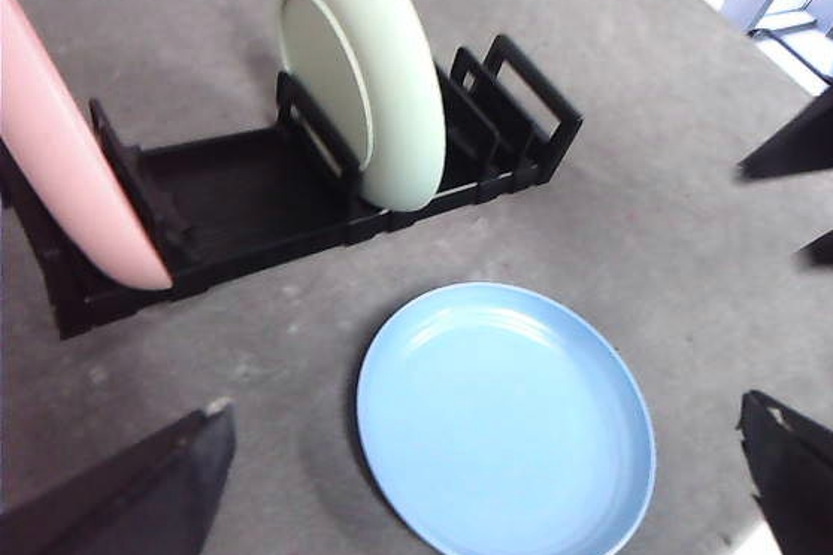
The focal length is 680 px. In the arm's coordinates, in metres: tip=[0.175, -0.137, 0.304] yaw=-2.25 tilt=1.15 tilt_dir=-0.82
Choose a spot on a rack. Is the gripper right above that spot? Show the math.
Rack: pixel (299, 199)
Going straight down, the gripper lands: below the image
Offset right in the image ≈ -0.071 m
Offset up in the image ≈ 0.319 m
Image right, in the arm's axes = (cos(yaw), sin(yaw)) = (cos(-2.25), sin(-2.25)) = (-0.628, -0.778)
Image up, in the arm's axes = (-sin(yaw), cos(yaw)) = (0.778, -0.628)
Move = offset right * image right + offset up * image up = -0.071 * (-0.628, -0.778) + 0.319 * (0.778, -0.628) = (0.293, -0.145) m
Goal = tip + move = (0.175, -0.137) + (0.293, -0.145) = (0.468, -0.282) m
Distance to move = sqrt(0.293^2 + (-0.145)^2) = 0.327 m
Lined up (within 0.02 m)? 0.327 >= 0.02, so no
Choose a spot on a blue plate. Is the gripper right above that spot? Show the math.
Blue plate: pixel (506, 425)
Going straight down, the gripper lands: below the image
Offset right in the image ≈ 0.096 m
Offset up in the image ≈ 0.168 m
Image right, in the arm's axes = (cos(yaw), sin(yaw)) = (cos(-2.25), sin(-2.25)) = (-0.628, -0.778)
Image up, in the arm's axes = (-sin(yaw), cos(yaw)) = (0.778, -0.628)
Move = offset right * image right + offset up * image up = 0.096 * (-0.628, -0.778) + 0.168 * (0.778, -0.628) = (0.070, -0.180) m
Goal = tip + move = (0.175, -0.137) + (0.070, -0.180) = (0.245, -0.317) m
Distance to move = sqrt(0.070^2 + (-0.180)^2) = 0.193 m
Lined up (within 0.02 m)? 0.193 >= 0.02, so no
